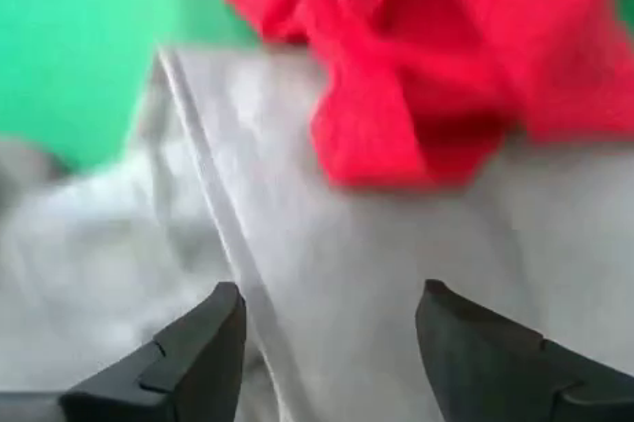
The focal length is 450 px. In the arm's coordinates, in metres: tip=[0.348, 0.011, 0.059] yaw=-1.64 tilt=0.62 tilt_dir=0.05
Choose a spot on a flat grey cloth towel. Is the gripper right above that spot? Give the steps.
Flat grey cloth towel: pixel (299, 319)
Spot straight below the gripper: (330, 314)
Gap right in the image ≈ -0.009 m
Gap up in the image ≈ -0.002 m
Image right, in the arm's axes = (cos(yaw), sin(yaw)) = (cos(-1.64), sin(-1.64)) = (-0.069, -0.998)
Image up, in the arm's axes = (-sin(yaw), cos(yaw)) = (0.998, -0.069)
Move = gap right × image right + gap up × image up = -0.009 × (-0.069, -0.998) + (-0.002) × (0.998, -0.069) = (-0.001, 0.009) m
Goal = tip + move = (0.348, 0.011) + (-0.001, 0.009) = (0.347, 0.020) m
Length of the move = √((-0.001)² + 0.009²) = 0.009 m
Lined up (within 0.02 m)? 0.009 < 0.02, so yes
